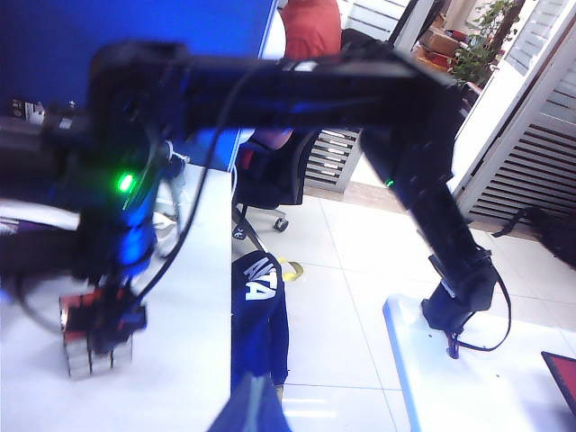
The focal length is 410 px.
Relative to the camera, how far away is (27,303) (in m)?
0.456

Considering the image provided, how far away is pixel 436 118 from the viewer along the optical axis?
1.155 feet

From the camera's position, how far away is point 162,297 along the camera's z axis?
52.1 centimetres

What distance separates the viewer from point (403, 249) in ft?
7.422

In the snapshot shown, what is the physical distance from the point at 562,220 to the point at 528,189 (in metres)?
0.447

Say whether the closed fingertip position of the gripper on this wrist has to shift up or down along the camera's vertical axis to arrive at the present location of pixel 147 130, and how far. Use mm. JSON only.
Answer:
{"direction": "up", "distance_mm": 96}

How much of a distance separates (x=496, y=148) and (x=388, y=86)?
263.4cm

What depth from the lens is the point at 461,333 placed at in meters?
0.634

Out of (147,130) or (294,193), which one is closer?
(147,130)

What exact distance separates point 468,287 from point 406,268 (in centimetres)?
161.0

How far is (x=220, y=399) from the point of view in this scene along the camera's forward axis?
43.8 centimetres

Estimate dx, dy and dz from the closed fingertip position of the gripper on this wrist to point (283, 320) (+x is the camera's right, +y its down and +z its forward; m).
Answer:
(-0.026, 0.248, 1.030)

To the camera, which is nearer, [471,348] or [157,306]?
[157,306]

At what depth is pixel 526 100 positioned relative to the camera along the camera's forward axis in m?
2.511

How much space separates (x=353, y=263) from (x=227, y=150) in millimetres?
1345

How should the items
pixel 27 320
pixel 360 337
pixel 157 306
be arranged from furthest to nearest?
pixel 360 337 > pixel 157 306 > pixel 27 320

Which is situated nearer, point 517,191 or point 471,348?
point 471,348

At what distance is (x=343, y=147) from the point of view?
2.394 m

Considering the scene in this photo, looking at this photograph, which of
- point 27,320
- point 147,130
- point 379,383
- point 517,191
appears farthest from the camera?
point 517,191

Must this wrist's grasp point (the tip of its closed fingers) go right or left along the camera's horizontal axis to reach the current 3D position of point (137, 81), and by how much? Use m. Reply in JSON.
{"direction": "left", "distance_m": 0.089}

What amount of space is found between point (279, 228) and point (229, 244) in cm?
138.0

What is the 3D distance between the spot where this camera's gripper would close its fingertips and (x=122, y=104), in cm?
22.3

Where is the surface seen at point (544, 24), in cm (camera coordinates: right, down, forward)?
(150.5, -116.7, 247.8)

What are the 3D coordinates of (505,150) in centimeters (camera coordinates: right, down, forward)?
(135.1, -42.8, 264.9)

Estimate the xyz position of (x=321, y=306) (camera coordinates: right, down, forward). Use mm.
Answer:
(108, 372, 1697)

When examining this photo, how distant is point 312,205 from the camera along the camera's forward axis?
2.343 metres

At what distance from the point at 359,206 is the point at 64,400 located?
2229mm
